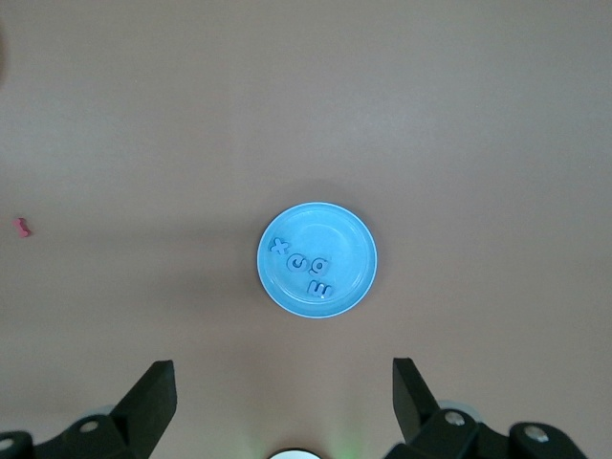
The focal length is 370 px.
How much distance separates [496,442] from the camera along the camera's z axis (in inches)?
3.94

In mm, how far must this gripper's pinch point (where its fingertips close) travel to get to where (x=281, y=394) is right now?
572

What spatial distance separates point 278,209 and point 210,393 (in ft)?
1.203

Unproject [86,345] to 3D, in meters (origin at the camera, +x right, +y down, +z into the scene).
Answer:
(-0.406, 0.210, 0.672)

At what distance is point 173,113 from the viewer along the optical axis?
599 millimetres

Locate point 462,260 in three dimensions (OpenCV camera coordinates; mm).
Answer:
(264, 50, 630)

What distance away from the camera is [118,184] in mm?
620

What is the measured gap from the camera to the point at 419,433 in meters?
0.100

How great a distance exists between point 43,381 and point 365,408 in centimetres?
60.4

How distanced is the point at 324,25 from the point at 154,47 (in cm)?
27.1

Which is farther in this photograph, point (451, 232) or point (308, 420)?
point (308, 420)

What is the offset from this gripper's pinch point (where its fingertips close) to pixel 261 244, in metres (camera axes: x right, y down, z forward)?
(-0.066, -0.038, 0.447)

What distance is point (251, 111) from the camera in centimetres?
59.6

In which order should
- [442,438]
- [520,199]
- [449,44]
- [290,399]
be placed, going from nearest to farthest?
[442,438] < [449,44] < [520,199] < [290,399]

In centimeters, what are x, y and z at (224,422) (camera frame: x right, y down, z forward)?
(-15.8, 36.0, 69.3)

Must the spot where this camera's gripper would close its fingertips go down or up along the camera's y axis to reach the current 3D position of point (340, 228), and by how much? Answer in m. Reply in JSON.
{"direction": "up", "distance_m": 0.065}

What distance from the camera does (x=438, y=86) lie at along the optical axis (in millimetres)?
583

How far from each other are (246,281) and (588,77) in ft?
2.109

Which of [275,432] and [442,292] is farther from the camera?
[275,432]

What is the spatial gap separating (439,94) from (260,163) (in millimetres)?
307

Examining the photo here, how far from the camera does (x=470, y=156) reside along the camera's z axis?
601 mm

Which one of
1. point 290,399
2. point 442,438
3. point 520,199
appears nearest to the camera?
point 442,438

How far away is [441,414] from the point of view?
4.20 inches

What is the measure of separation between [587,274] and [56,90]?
940 millimetres

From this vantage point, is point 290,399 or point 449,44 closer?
point 449,44

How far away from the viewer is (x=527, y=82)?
0.579m

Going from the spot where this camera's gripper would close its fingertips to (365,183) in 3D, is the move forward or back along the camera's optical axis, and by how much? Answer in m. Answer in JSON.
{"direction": "forward", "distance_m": 0.448}
